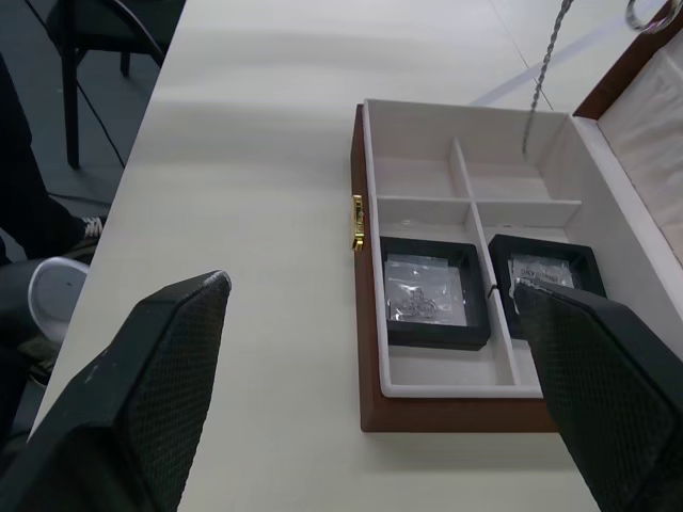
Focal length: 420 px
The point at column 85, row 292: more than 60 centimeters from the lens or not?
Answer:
no
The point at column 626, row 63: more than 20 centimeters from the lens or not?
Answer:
yes
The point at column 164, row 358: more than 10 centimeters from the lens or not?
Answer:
no
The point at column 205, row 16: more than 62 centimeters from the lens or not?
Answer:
no
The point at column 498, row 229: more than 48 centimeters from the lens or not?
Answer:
no
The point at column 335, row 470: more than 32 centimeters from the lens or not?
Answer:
no
